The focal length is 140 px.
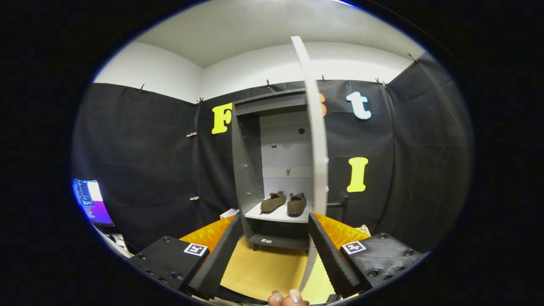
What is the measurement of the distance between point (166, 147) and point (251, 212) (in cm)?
94.3

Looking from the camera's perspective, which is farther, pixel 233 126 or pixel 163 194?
pixel 163 194

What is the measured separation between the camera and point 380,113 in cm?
80.5

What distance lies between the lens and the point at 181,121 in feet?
3.49

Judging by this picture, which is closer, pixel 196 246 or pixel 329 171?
pixel 196 246

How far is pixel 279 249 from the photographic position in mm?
665

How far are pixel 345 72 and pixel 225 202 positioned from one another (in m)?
1.73

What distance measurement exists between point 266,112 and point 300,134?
0.25 metres

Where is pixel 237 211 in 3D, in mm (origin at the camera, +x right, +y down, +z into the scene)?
(-244, 394, 817)

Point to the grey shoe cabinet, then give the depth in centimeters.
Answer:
(246,170), 68.8 centimeters

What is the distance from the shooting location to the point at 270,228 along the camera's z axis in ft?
2.51

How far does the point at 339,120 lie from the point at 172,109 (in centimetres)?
143.2

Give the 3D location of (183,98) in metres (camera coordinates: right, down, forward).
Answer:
(-0.983, -0.744, 1.128)

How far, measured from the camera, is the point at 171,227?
0.80 meters

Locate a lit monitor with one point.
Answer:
(91,202)

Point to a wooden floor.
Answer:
(263, 267)

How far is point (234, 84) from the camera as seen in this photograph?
3.867 feet

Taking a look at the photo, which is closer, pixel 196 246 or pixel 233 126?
pixel 196 246

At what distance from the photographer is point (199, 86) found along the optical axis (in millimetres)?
1324

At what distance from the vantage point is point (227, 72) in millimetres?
1214
